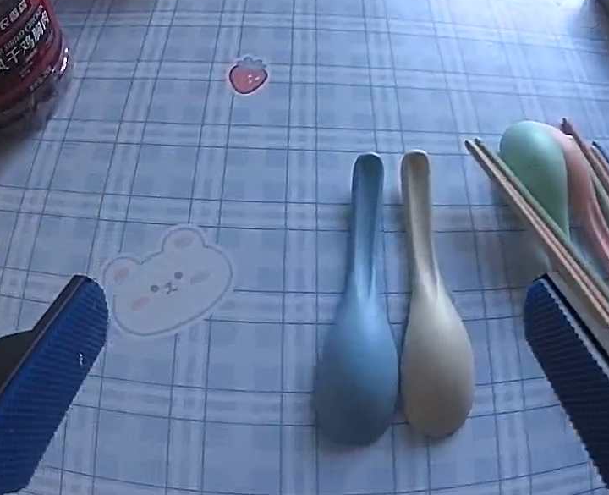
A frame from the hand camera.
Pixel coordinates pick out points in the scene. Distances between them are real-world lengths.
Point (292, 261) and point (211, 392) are 0.079 metres apart.
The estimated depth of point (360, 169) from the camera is 0.276 metres.
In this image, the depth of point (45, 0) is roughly 0.250 metres.
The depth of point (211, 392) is 0.239 metres.
